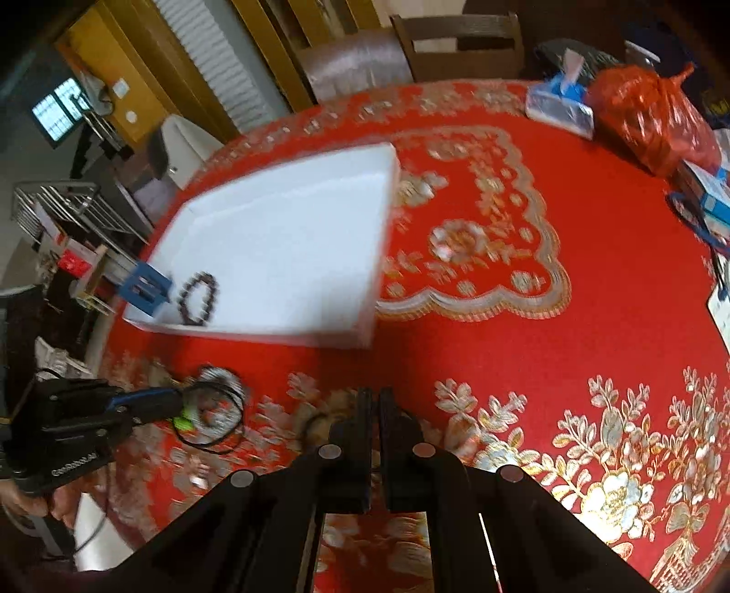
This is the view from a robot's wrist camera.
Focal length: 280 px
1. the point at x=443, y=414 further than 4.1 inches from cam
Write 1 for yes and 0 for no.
1
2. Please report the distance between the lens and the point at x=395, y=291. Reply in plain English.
The depth is 8.1 inches.
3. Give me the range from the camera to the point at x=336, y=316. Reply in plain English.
It's 8.2 inches away.
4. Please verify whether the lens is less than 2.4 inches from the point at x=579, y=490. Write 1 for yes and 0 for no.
0
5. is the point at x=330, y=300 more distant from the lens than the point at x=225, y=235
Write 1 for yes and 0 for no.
0
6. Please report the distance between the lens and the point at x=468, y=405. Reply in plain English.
It's about 6.2 inches away.
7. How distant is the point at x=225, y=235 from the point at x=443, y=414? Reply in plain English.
Roughly 12.6 inches in a straight line.
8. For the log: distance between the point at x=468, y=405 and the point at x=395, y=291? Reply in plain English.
3.8 inches or so.
